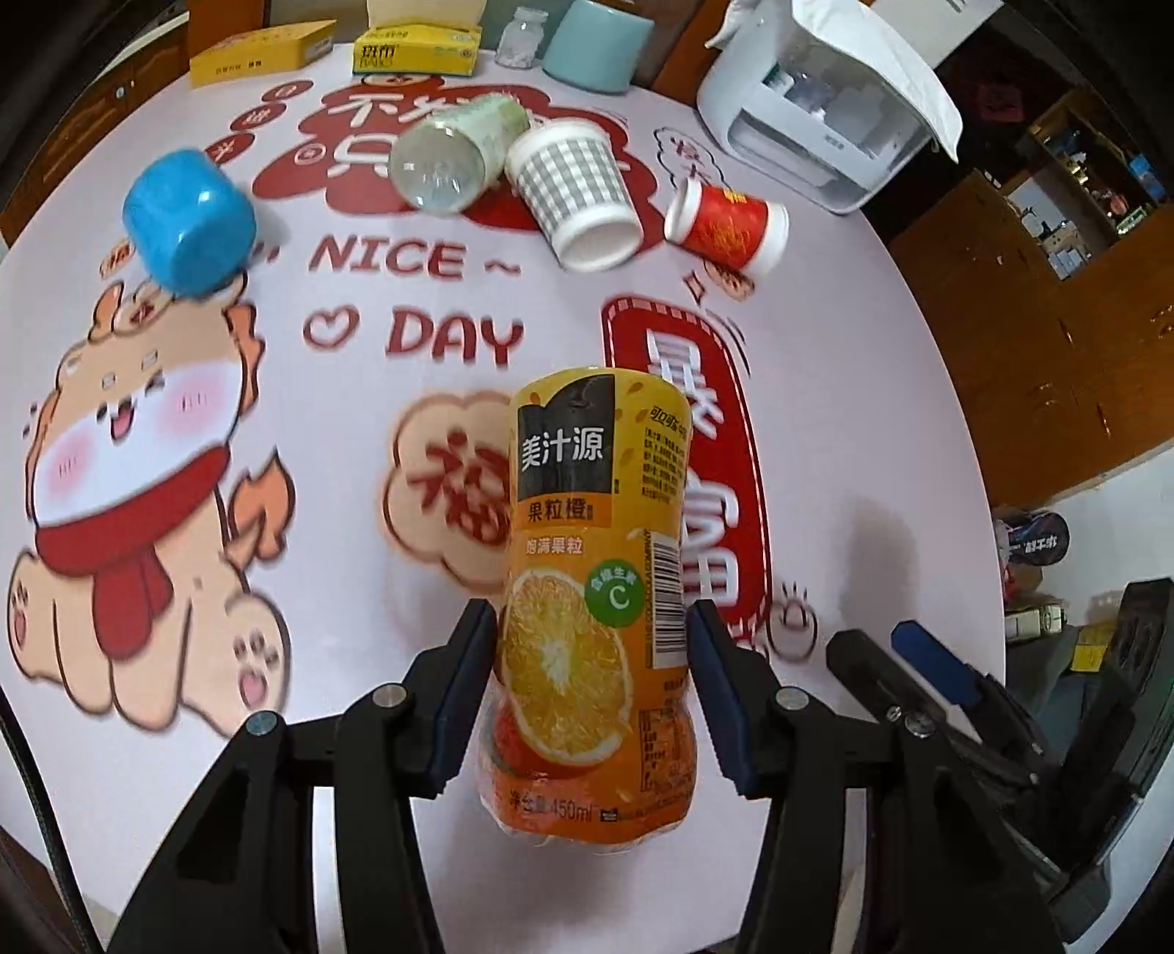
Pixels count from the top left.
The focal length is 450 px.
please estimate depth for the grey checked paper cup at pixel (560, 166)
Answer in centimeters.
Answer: About 20.7 cm.
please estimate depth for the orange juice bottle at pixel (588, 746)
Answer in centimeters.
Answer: About 8.9 cm.
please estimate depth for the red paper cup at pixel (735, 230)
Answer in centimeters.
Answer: About 26.2 cm.
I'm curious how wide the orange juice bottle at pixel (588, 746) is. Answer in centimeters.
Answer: About 4.4 cm.
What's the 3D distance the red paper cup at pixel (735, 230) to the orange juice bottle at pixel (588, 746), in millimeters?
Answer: About 314 mm.
